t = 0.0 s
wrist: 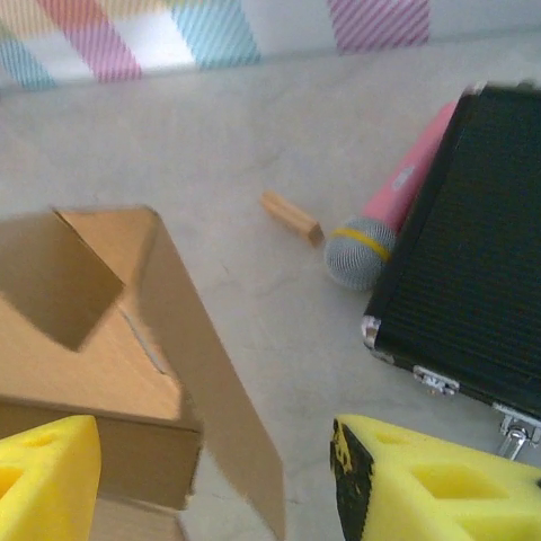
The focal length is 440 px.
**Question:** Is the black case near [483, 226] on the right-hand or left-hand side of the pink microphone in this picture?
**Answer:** right

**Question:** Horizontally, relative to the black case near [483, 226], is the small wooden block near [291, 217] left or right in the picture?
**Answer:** left

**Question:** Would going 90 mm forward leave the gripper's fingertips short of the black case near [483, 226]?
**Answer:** yes

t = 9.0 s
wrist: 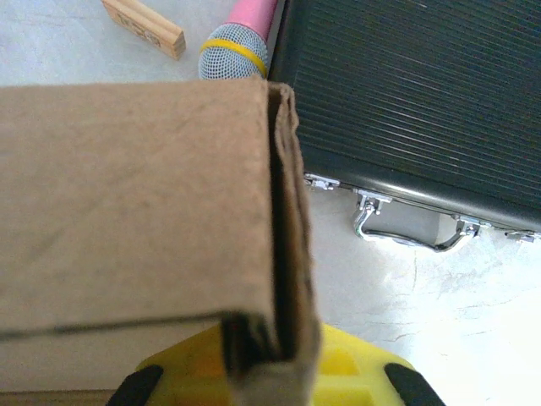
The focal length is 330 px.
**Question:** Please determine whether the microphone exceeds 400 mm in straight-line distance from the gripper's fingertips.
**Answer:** no

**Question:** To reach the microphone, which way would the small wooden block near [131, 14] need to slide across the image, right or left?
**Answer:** right

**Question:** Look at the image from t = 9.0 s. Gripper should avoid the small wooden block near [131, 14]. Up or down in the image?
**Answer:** down

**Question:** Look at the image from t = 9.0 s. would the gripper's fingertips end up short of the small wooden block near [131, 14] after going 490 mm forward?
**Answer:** no

